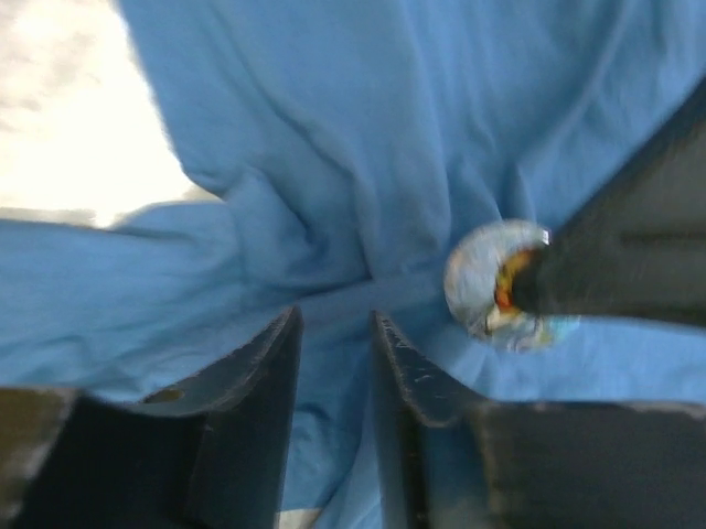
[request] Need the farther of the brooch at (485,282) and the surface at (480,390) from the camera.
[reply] The surface at (480,390).
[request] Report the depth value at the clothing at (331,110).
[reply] 203 mm.
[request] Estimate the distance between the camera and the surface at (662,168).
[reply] 102 mm.
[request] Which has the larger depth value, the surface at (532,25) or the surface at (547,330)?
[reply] The surface at (532,25).
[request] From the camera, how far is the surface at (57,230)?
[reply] 184 mm.
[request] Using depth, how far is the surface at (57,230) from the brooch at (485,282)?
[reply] 176 mm.
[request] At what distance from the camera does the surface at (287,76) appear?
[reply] 203 mm.
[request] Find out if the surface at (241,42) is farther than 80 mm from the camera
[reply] Yes.
